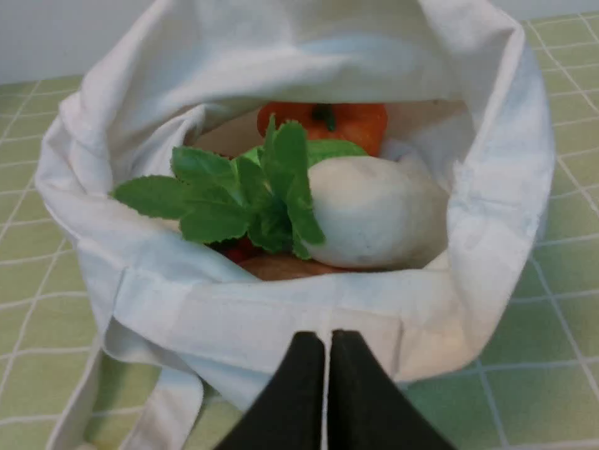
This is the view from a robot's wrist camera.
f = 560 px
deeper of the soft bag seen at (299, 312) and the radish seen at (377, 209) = The radish
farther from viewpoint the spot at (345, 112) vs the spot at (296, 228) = The spot at (345, 112)
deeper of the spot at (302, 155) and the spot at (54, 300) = The spot at (54, 300)
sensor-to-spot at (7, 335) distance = 12.3 inches
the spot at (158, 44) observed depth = 10.1 inches
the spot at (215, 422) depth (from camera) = 9.9 inches
